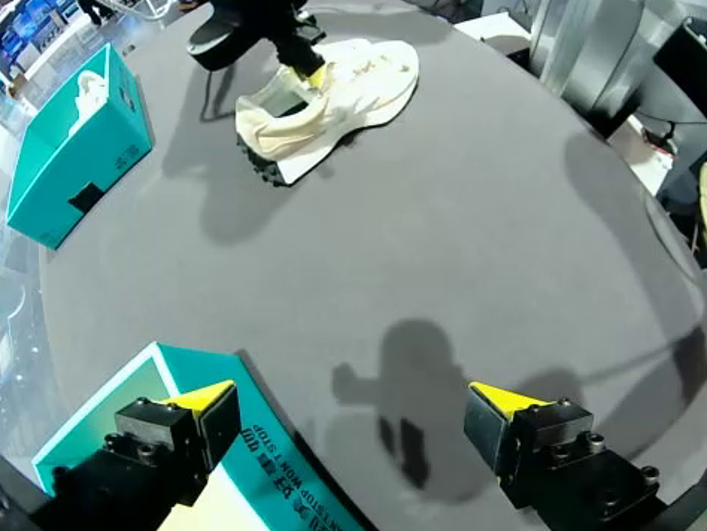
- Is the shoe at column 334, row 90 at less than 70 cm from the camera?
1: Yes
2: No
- 1
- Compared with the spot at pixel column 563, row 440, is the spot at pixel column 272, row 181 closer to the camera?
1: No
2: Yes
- 1
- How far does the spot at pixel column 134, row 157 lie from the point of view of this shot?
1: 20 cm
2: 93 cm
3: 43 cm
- 3
